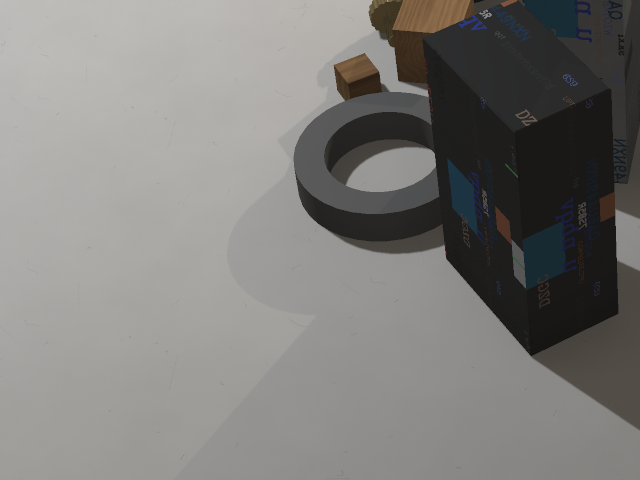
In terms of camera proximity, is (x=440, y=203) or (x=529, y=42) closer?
(x=529, y=42)

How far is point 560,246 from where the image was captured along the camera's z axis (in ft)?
4.089

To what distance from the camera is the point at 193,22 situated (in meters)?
1.559

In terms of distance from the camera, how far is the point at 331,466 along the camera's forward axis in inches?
49.31

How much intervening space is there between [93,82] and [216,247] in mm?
197

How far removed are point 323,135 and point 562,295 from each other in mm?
225

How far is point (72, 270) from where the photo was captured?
1.392 metres

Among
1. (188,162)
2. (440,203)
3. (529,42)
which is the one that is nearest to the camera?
(529,42)

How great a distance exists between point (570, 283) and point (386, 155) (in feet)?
0.687

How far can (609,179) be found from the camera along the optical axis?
1.232 m

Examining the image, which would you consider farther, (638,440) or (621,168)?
(621,168)

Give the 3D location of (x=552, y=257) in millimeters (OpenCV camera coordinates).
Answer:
(132, 10, 1249)

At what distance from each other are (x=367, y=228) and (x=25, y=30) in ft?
1.135

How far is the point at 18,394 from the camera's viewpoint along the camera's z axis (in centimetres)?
132.1

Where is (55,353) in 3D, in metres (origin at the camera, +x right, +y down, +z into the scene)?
(-0.161, 0.069, 1.342)

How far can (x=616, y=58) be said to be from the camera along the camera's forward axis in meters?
1.319

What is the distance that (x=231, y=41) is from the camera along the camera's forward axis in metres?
1.539
